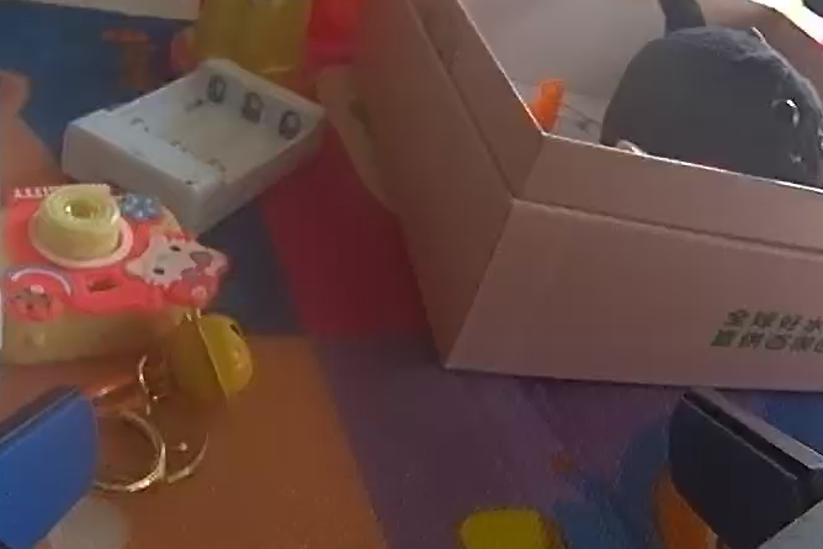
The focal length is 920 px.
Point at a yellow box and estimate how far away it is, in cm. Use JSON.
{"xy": [254, 12], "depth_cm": 31.9}
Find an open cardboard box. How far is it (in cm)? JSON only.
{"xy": [722, 296], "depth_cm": 23.3}
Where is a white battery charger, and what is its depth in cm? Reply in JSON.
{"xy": [192, 148], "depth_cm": 26.9}
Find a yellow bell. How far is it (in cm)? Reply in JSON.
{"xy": [216, 357], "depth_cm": 19.2}
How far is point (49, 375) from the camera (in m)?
0.193
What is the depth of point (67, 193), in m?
0.209
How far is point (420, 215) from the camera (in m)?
0.267
